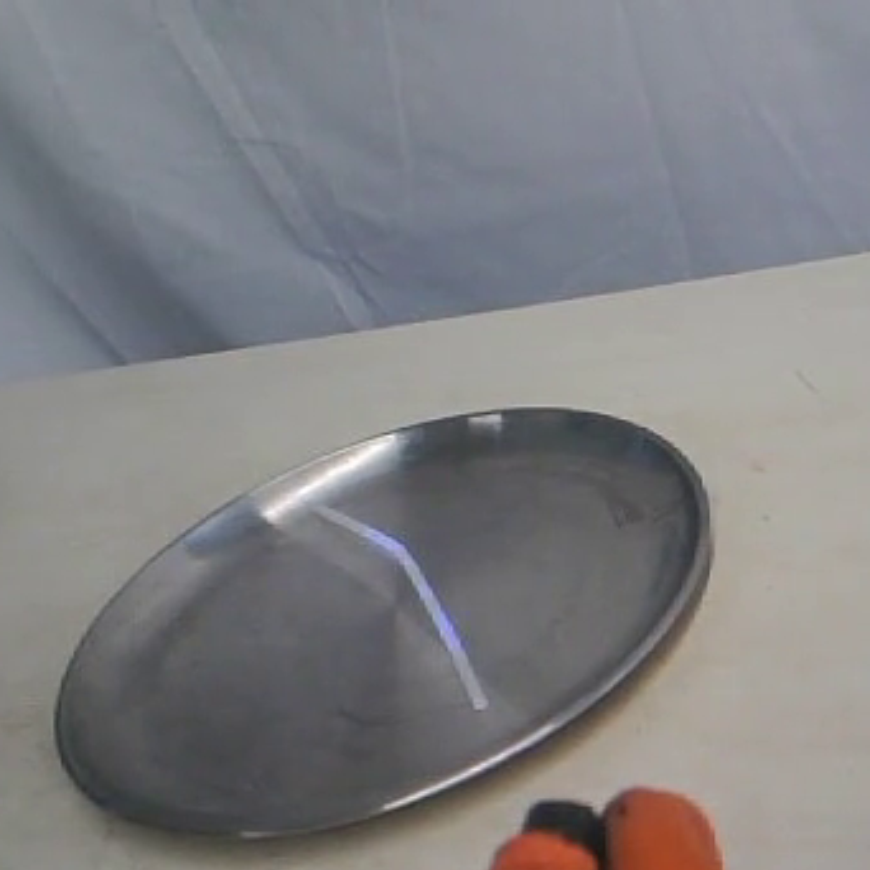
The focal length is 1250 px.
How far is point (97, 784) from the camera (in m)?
0.441
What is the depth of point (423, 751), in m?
0.417
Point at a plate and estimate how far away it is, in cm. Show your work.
Pixel: (235, 726)
Edges: (67, 768), (700, 480)
Apparent size = √((700 - 67)² + (768 - 480)²) = 695 px
Real size ≈ 25.5 cm
Distance from the camera = focal length × real size / apparent size = 1250 × 25.5 / 695 = 45.9 cm
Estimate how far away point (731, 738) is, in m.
0.386
